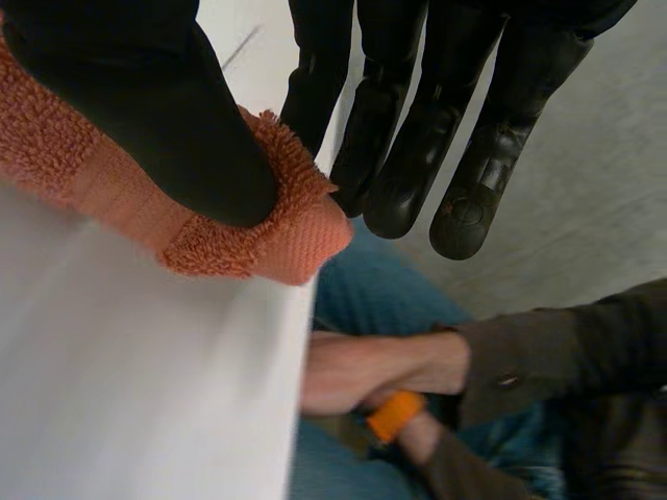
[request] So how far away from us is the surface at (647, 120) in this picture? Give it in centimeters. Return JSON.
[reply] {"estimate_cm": 78.2}
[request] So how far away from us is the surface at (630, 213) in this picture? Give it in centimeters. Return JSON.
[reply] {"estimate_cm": 89.2}
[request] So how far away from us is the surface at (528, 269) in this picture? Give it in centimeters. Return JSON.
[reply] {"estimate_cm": 106.2}
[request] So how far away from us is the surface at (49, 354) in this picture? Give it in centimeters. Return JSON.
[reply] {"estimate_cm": 15.6}
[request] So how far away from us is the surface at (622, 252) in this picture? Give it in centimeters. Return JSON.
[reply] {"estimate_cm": 94.8}
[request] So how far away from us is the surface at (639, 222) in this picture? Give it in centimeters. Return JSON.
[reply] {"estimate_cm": 89.5}
